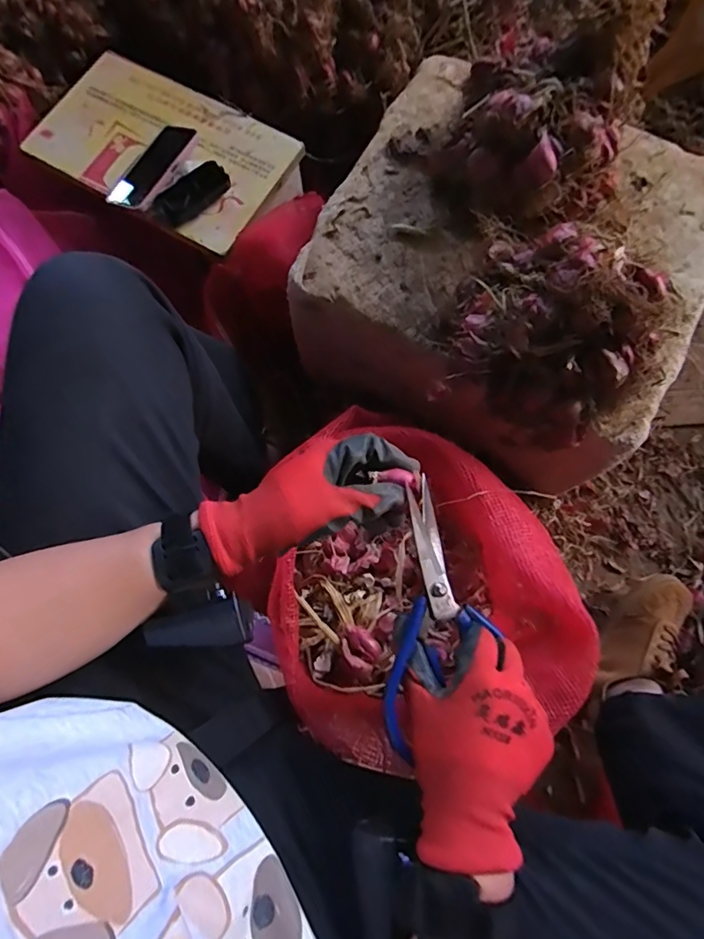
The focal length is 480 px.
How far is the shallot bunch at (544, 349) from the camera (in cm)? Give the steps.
Edge pixels: (593, 229), (508, 423)
True size ≈ 20.5 cm
Size in pixels = √((593 - 508)² + (423 - 229)²) = 212 px
Depth = focal length × true size / size in pixels = 480 × 20.5 / 212 = 46.4 cm
